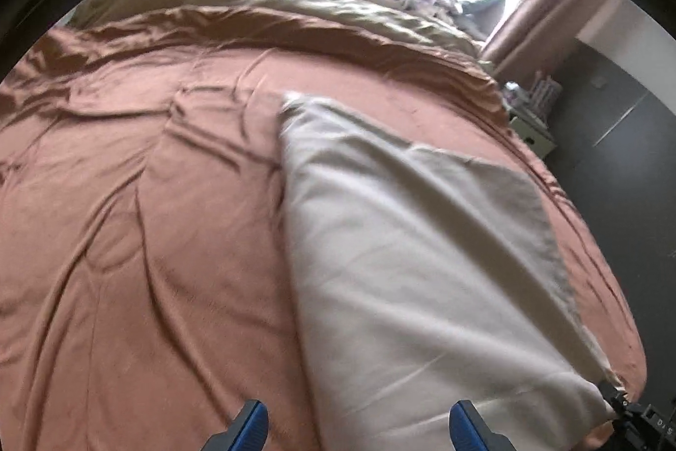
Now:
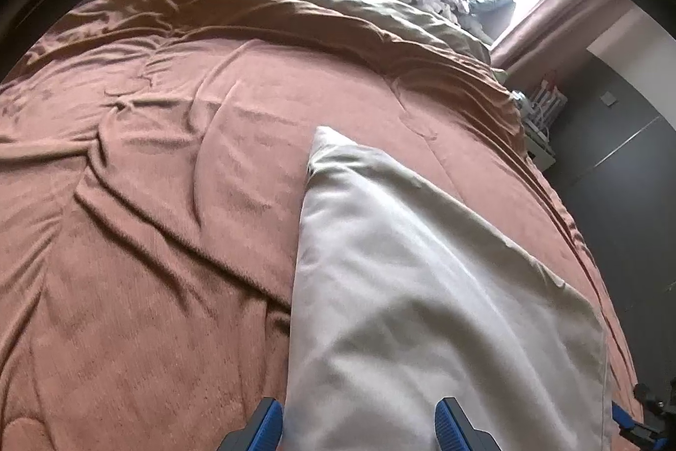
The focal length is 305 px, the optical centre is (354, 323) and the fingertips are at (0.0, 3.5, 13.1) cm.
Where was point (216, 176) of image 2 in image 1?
[257, 123]
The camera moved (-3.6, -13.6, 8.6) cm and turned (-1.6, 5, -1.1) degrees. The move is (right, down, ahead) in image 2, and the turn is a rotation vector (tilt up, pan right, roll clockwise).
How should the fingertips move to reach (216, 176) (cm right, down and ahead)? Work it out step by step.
In image 1: (257, 123)
Lens distortion: too large to triangulate
Depth by eye ≈ 17.0 cm
Right of the camera ≈ -9.1 cm
Down from the camera ≈ -9.7 cm
Offset = (right, down, depth) - fingertips = (-9.1, -9.7, 17.0) - (0.0, 3.5, 13.1) = (-9.1, -13.2, 3.9) cm
Between the fingers? no
